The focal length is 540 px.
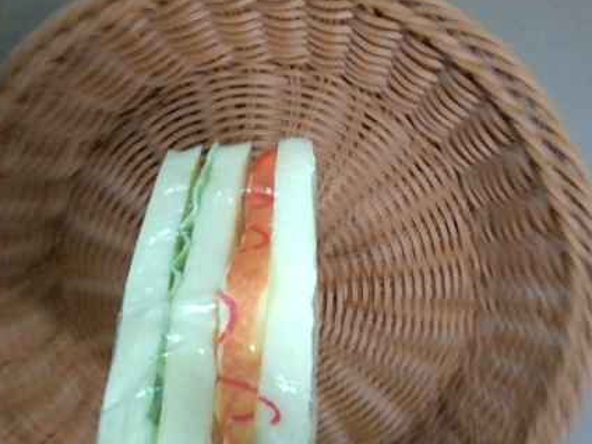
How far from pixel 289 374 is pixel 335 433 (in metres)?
0.179

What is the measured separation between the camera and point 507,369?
0.253 meters

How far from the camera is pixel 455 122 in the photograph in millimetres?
246

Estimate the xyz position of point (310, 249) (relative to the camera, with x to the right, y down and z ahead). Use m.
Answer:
(0.004, 0.007, 0.138)

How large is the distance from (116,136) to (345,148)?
111mm

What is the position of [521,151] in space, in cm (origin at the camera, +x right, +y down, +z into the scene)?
(9.5, -2.9, 23.2)

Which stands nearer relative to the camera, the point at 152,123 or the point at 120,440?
the point at 120,440

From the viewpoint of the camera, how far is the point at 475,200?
257 millimetres

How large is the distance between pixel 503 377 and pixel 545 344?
2.7 centimetres

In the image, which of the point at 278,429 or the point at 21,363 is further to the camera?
the point at 21,363

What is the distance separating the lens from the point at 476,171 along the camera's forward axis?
250 mm

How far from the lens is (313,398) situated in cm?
12.4

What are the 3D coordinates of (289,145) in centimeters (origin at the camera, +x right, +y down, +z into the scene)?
(-0.2, -2.2, 15.8)

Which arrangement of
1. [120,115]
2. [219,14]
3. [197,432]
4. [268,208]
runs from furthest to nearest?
1. [120,115]
2. [219,14]
3. [268,208]
4. [197,432]

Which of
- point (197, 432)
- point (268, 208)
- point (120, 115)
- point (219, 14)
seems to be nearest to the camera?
point (197, 432)

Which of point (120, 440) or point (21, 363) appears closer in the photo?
point (120, 440)

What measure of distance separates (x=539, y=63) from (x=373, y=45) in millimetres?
85

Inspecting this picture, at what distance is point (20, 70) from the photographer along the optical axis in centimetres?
22.9

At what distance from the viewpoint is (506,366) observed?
0.832 feet

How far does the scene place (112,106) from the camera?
10.12 inches

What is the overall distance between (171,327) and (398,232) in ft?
0.536

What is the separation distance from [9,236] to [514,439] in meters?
0.253

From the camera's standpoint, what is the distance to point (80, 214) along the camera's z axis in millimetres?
270
